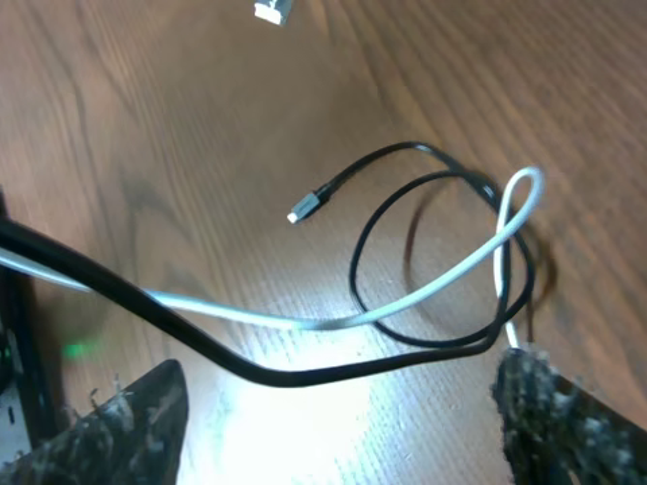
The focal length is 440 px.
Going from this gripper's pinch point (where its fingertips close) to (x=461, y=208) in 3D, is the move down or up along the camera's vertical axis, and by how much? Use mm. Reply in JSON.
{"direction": "up", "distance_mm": 55}

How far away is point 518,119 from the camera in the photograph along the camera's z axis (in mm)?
256

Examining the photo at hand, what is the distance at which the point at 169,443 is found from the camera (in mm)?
96

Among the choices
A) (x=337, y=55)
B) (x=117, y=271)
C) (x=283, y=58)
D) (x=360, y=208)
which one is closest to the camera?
(x=360, y=208)

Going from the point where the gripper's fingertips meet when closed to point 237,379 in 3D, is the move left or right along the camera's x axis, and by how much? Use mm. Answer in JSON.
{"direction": "left", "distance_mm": 63}

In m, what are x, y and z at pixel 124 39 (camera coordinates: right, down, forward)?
(-0.200, -0.204, 0.439)

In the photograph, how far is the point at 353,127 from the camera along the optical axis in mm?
305

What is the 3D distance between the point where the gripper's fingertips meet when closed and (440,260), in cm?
18.4

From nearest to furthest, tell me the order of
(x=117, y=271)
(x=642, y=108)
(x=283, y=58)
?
(x=642, y=108) < (x=283, y=58) < (x=117, y=271)

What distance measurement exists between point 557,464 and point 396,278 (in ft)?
0.68

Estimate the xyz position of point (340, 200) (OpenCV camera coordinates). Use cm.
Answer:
(1.2, -2.9, 30.0)

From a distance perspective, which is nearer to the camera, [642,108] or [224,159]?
[642,108]

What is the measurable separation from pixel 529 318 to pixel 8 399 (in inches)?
16.66

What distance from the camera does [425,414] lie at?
0.831ft

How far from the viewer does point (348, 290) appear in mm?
287

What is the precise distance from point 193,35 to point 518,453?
41.5cm

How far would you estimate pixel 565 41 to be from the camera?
251mm

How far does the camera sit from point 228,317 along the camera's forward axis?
1.068ft

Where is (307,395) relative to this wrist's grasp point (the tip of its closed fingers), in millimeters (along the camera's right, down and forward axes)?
(-11, 66, 193)

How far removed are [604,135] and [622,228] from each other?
0.05 m

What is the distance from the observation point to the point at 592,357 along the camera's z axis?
0.725 ft

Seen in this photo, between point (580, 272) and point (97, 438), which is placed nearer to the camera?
point (97, 438)

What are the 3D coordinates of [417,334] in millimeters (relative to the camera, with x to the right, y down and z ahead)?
(57, 56, 263)

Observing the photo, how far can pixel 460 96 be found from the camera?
10.79 inches

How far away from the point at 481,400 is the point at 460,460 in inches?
1.38

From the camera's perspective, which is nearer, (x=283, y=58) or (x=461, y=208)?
(x=461, y=208)

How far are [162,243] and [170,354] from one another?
0.303 feet
